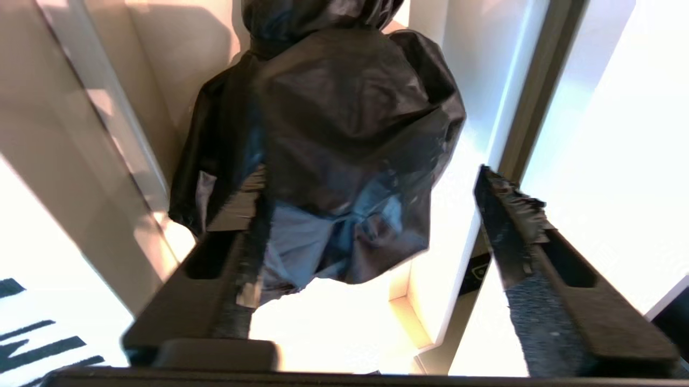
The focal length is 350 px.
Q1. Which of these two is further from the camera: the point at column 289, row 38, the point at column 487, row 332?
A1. point at column 487, row 332

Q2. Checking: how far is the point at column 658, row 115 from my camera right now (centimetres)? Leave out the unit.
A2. 15.1

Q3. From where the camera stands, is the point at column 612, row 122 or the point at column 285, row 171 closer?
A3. point at column 285, row 171

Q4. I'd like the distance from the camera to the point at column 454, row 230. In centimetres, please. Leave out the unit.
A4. 26.1

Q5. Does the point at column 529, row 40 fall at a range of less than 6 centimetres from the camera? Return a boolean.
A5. False

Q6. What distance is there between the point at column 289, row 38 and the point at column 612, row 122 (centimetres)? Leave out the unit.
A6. 14.0

